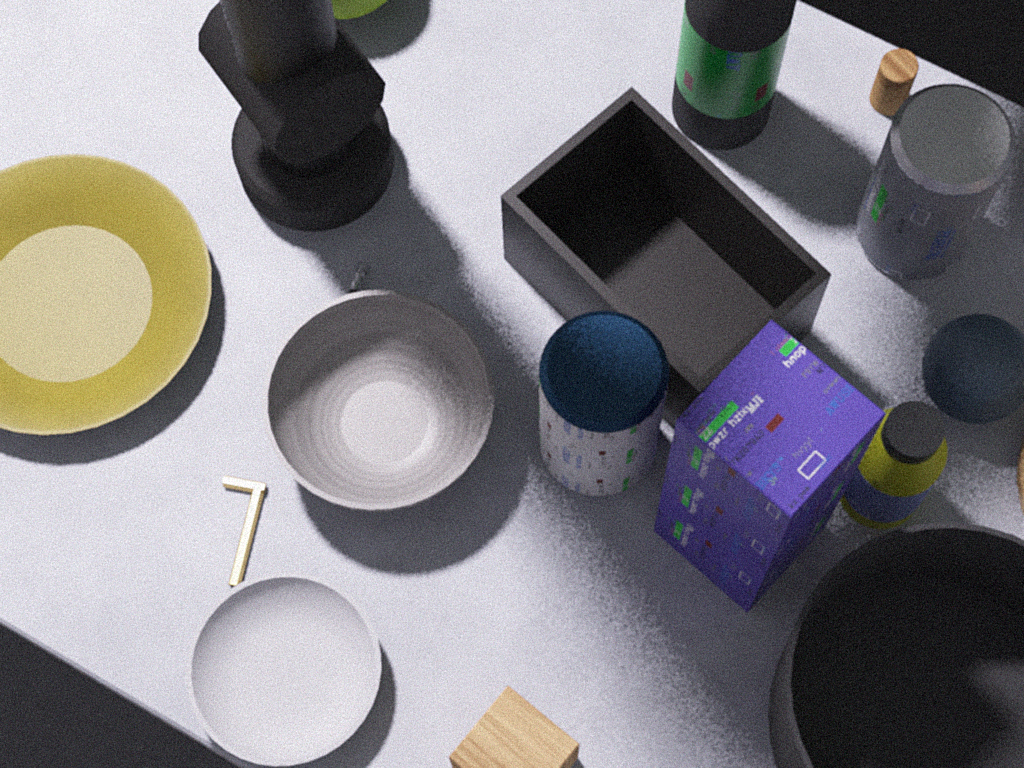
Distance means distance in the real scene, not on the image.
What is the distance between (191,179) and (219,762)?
885 millimetres

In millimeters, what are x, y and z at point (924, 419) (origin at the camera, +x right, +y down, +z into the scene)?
(209, 18, 926)

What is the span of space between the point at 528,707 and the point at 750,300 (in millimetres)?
280

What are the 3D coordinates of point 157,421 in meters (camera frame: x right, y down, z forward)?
(-0.203, 0.021, 1.048)

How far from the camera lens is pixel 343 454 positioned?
1034 millimetres

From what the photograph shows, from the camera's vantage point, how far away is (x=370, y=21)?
1134mm

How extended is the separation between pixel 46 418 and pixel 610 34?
1.349 ft

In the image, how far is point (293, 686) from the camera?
38.99 inches

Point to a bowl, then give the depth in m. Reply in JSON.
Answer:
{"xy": [378, 400], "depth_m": 1.045}

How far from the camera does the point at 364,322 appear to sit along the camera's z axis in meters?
1.04

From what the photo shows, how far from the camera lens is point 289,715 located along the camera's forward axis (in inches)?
38.78

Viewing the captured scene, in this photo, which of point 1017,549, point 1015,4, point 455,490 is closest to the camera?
point 1017,549

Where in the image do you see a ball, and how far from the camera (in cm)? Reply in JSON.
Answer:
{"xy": [975, 368], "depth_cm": 98.8}

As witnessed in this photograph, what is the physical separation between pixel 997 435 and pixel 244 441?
42.7 cm

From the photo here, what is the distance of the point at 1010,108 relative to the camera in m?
1.11

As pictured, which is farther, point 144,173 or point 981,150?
point 144,173

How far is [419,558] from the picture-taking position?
1017mm

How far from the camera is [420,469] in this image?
1029mm

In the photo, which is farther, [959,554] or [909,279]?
[909,279]
